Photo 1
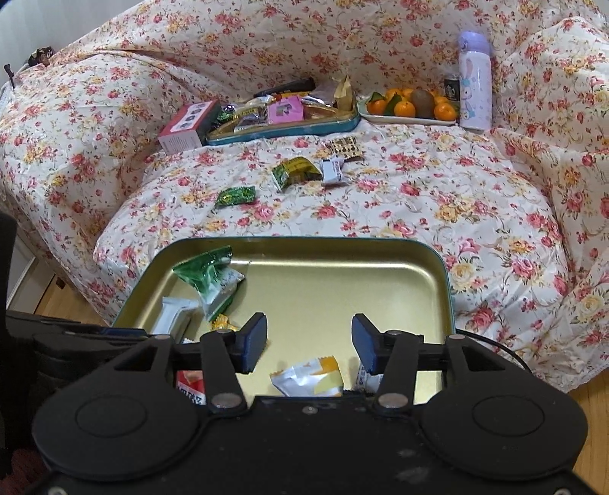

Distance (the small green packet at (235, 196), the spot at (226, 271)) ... 5 inches
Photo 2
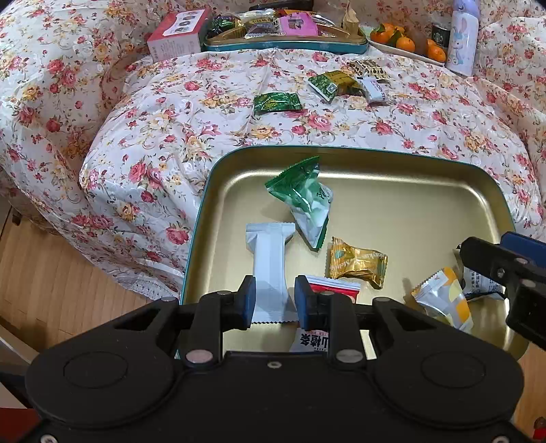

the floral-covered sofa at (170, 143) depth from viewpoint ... 11 inches
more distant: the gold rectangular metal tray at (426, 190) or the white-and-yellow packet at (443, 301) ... the gold rectangular metal tray
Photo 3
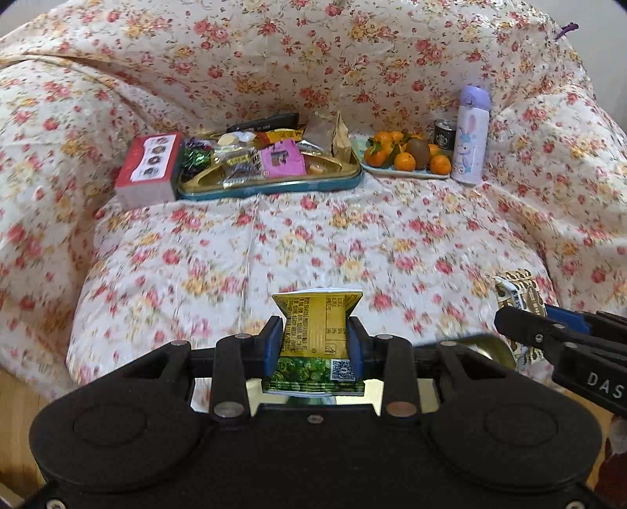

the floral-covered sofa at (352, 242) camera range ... 16 inches
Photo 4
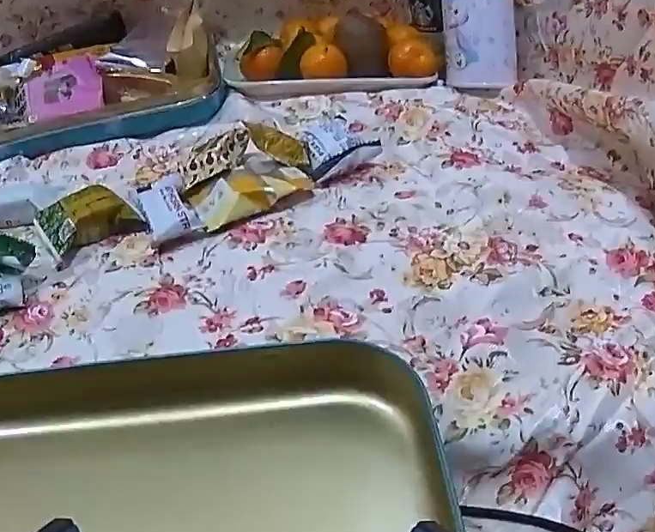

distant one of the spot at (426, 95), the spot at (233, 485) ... the spot at (426, 95)
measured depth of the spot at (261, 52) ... 21 inches
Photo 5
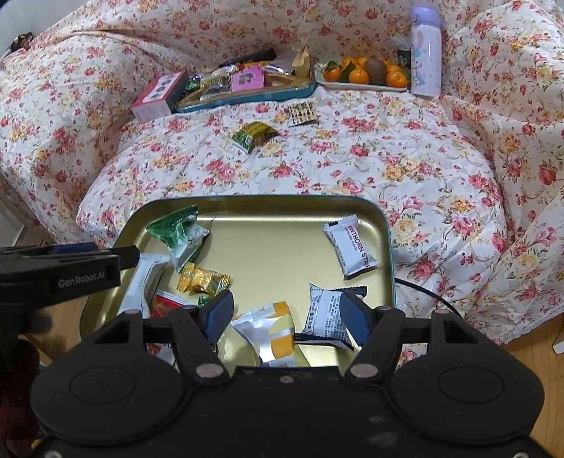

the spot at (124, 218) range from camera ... 13 inches
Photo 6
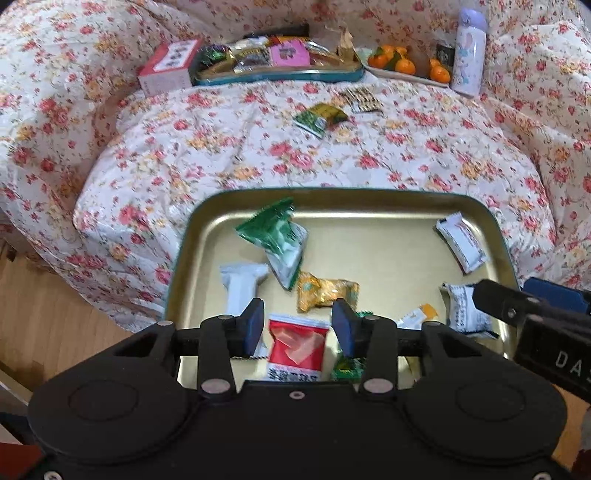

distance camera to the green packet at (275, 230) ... 9 inches
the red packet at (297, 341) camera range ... 8 inches
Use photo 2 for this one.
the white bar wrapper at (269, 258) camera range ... 7 inches
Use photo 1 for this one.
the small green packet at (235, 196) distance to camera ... 15 inches
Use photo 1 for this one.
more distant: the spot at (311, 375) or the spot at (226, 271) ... the spot at (226, 271)
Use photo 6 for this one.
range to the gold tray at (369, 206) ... 11 inches
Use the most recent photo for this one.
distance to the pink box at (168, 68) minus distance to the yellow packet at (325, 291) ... 6 inches
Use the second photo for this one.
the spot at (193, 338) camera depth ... 3 inches
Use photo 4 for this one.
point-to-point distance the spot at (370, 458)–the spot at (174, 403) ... 4 inches
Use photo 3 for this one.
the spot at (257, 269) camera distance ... 14 inches
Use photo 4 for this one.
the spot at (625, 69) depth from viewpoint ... 17 inches
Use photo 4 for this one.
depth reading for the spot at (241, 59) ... 22 inches
